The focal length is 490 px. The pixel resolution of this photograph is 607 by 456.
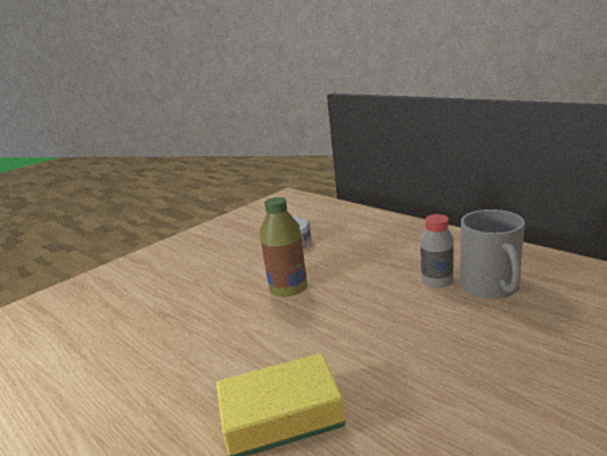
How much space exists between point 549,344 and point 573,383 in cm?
6.2

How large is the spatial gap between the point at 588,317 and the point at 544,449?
0.221m

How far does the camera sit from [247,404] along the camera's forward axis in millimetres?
457

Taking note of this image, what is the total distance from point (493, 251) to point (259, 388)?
1.089 ft

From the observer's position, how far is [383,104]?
1.070m

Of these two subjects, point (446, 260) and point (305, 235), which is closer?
point (446, 260)

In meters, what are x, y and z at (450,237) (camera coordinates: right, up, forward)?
(0.197, -0.013, 0.645)

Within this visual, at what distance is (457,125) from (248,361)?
0.644m

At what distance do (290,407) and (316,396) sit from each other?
26mm

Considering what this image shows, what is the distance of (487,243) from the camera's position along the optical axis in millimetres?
597

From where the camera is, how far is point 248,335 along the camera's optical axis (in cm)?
62.0

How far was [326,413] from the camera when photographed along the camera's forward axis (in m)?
0.450

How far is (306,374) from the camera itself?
0.484 metres

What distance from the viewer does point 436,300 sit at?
63.9cm

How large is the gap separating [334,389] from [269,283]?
0.871ft

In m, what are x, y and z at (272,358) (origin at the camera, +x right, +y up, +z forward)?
(-0.036, -0.153, 0.572)

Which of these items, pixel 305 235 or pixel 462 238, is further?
pixel 305 235

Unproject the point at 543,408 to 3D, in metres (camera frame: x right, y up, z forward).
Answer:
(0.228, -0.172, 0.450)

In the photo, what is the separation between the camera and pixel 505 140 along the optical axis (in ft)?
2.948

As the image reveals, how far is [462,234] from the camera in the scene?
628mm
